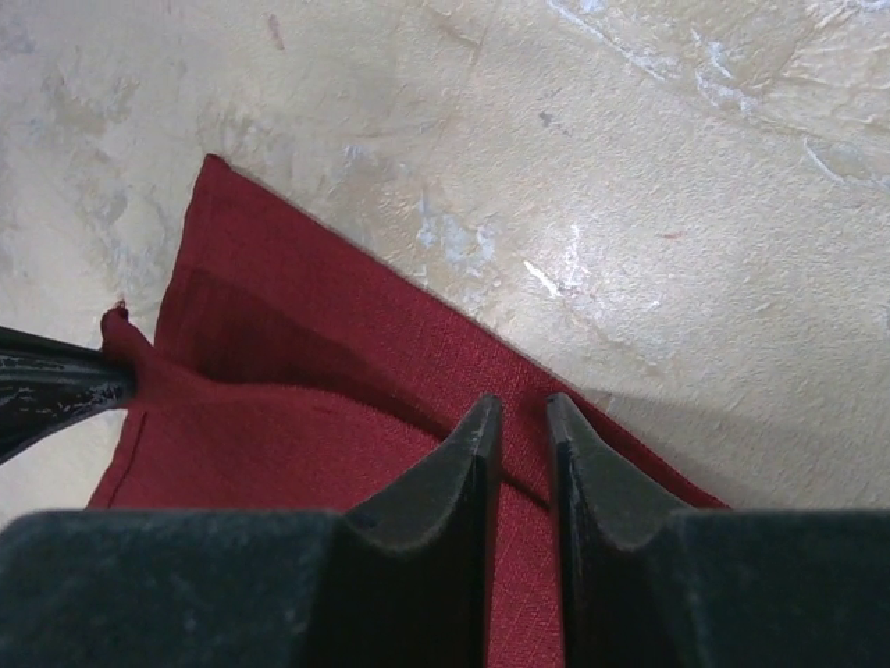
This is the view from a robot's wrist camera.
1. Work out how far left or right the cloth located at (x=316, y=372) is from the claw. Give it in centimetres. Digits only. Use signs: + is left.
+6.7
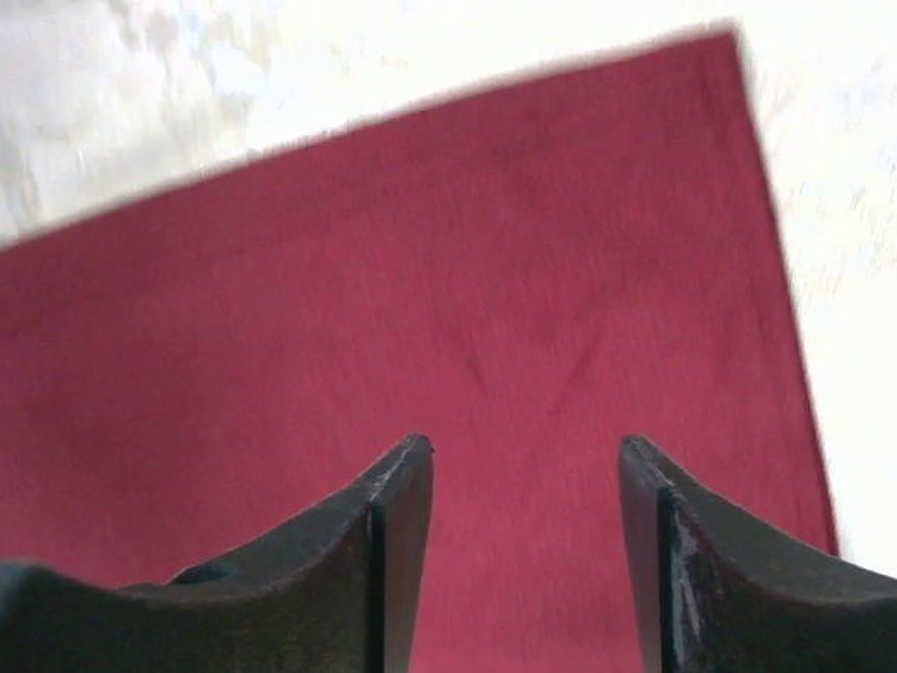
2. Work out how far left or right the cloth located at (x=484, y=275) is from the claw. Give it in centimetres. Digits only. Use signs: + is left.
+1.8
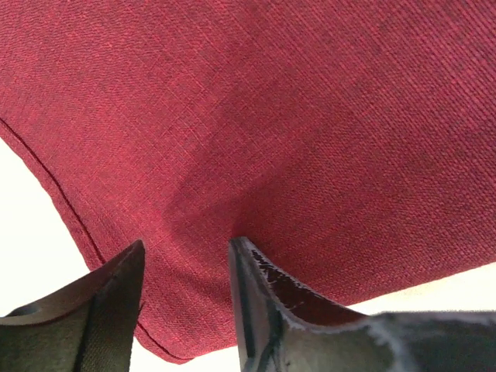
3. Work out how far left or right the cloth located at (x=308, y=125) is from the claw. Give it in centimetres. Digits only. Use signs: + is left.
-4.1
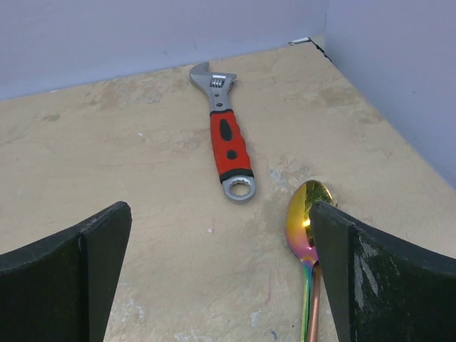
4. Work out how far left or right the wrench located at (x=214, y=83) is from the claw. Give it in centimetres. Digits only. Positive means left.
+1.0
